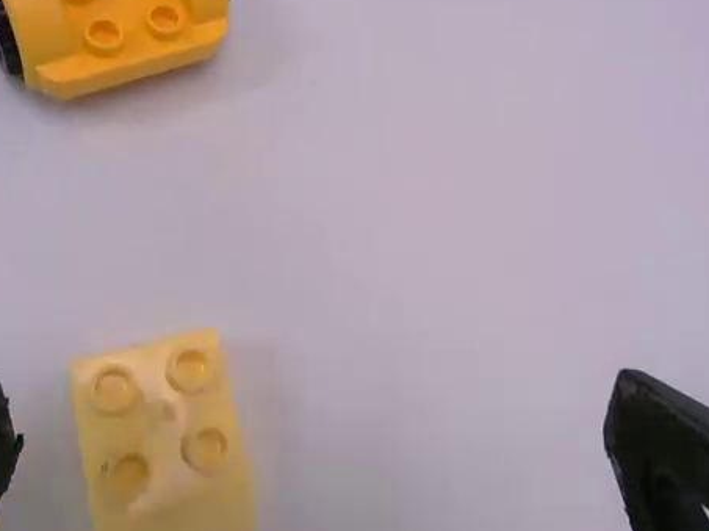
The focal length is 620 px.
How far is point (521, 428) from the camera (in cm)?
17.6
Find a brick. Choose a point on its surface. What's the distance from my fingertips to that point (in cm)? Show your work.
Where the fingertips would meet: at (310, 409), depth ≈ 9.5 cm
Brick: at (171, 503), depth ≈ 12.2 cm
Ahead = object depth − fingertip depth = 12.2 − 9.5 = 2.7 cm
Right of the fingertips ≈ -2.7 cm
Down from the fingertips ≈ 2.9 cm
Distance = √(ahead² + right² + down²) = √(2.7² + (-2.7)² + 2.9²) = 4.8 cm
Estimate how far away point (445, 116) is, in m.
0.208
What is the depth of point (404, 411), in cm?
16.6
